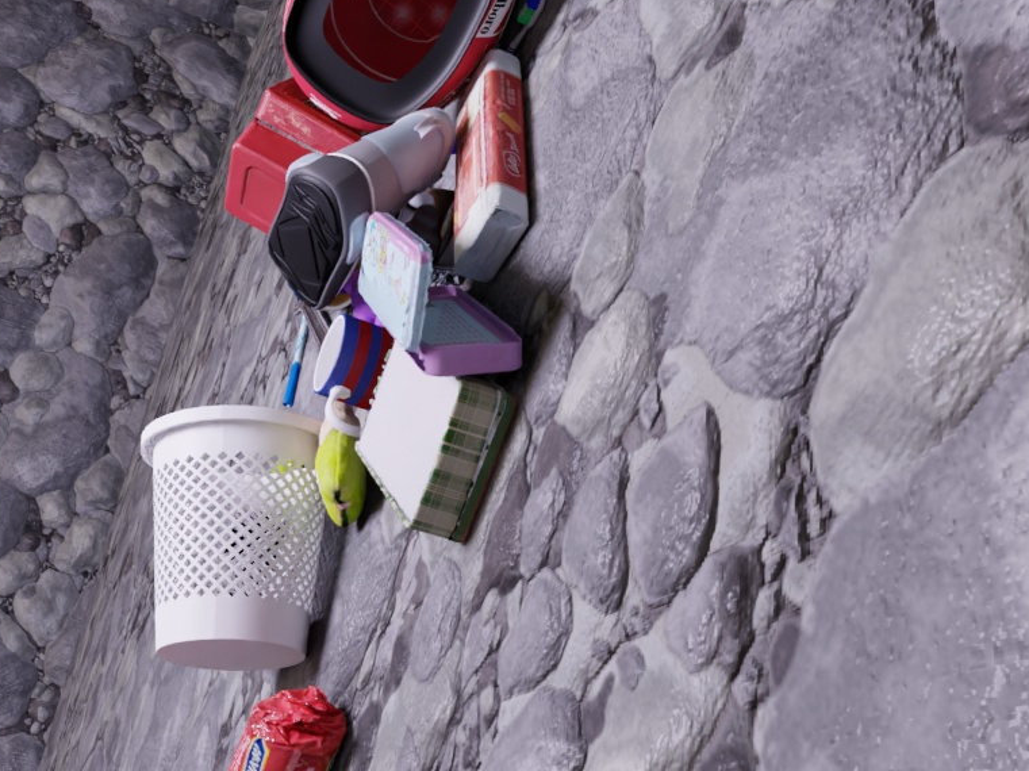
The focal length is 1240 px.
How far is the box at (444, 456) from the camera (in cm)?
93.4
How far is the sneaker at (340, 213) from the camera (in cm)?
113.8
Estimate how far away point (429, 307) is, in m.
0.882
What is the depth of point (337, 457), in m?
1.081
